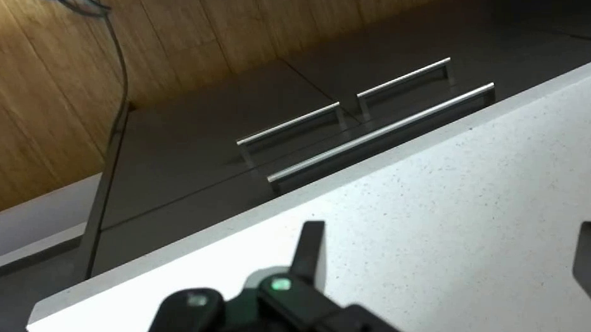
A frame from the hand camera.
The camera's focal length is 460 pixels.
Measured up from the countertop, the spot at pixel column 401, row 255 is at 0 mm.
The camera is 451 mm above the countertop.
